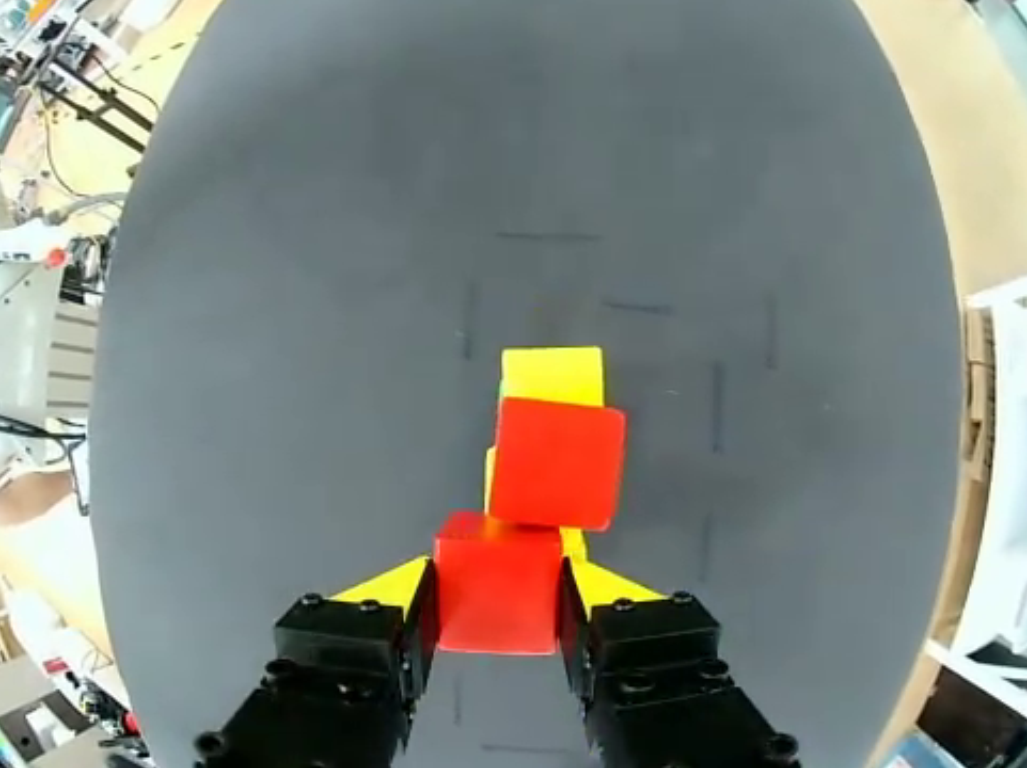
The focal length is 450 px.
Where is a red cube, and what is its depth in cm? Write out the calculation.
Pixel: (558, 451)
Opposite edges: (550, 526), (564, 403)
Size in pixels = √((564 - 550)² + (526 - 403)²) = 124 px
Actual size ≈ 2.9 cm
Depth = focal length × actual size / size in pixels = 450 × 2.9 / 124 = 10.5 cm
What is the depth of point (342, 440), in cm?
23.1
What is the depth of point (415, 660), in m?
0.082
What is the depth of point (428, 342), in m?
0.229
